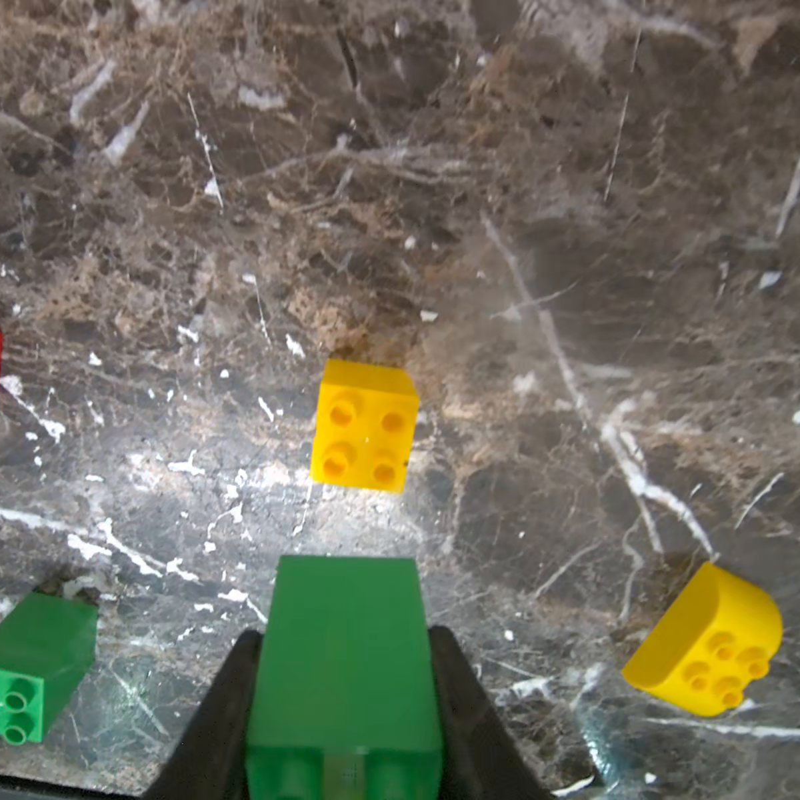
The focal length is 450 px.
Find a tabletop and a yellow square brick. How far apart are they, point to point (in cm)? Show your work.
Tabletop: pixel (605, 209), depth ≈ 16.0 cm
Yellow square brick: pixel (366, 425), depth ≈ 14.3 cm
Gap across the image ≈ 11.2 cm
Depth gap = 16.0 - 14.3 = 1.7 cm
Total distance = √(gap across the image² + depth gap²) = √(11.2² + 1.7²) = 11.3 cm
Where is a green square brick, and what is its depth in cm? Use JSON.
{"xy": [29, 669], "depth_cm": 17.5}
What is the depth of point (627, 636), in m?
0.208
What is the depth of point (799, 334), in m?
0.170
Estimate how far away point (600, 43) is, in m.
0.147
